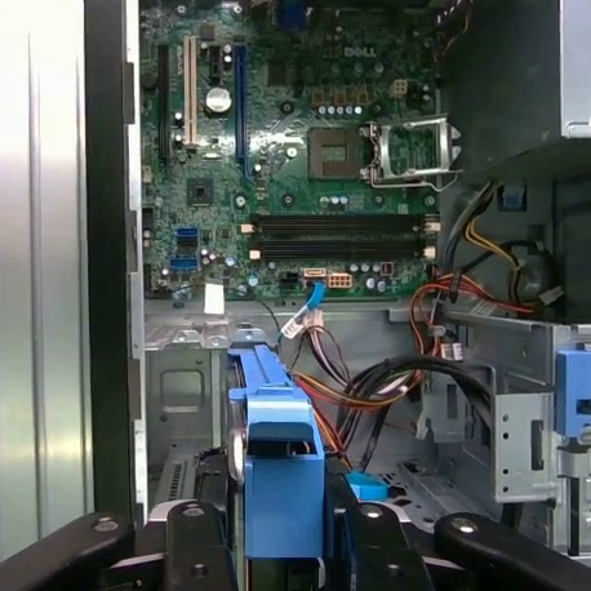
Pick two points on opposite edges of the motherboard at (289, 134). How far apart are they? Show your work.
True span ~ 22.6 cm
Edge pixels: (289, 13), (289, 296)
Apparent span = 296 - 13 = 283 px
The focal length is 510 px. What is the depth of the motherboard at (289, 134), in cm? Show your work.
Distance = focal length * true span / apparent span = 510 * 22.6 / 283 = 40.7 cm
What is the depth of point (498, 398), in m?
0.279
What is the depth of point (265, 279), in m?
0.415
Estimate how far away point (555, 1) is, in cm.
28.4
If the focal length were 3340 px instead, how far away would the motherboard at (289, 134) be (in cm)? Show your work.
Distance = focal length * true span / apparent span = 3340 * 22.6 / 283 = 266.7 cm
